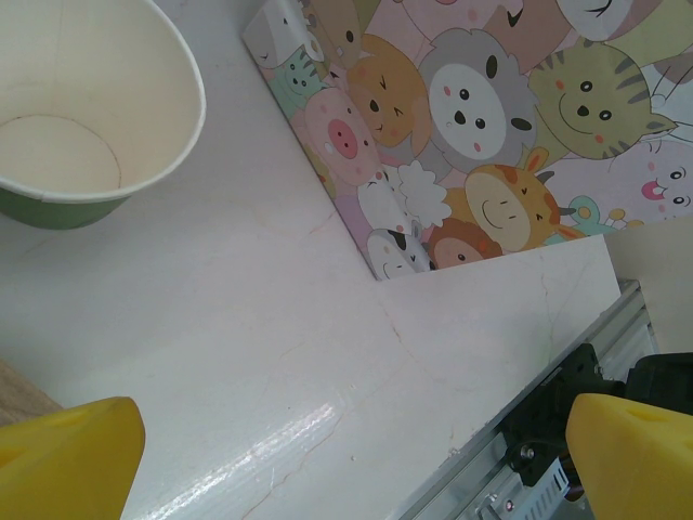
From the camera's view, to reach the bag near (487, 142), which way must the open cup travel horizontally? -> right
Picture the gripper moving 3.1in forward the way it points: would its fingertips end up past the bag near (487, 142)? Answer yes or no. -> no
Which vertical direction, in this photo, should the gripper move to put distance between itself and the bag near (487, 142)? -> down
Will the fingertips go beyond the open cup if the gripper is pushed forward 10in? Answer yes or no. -> yes
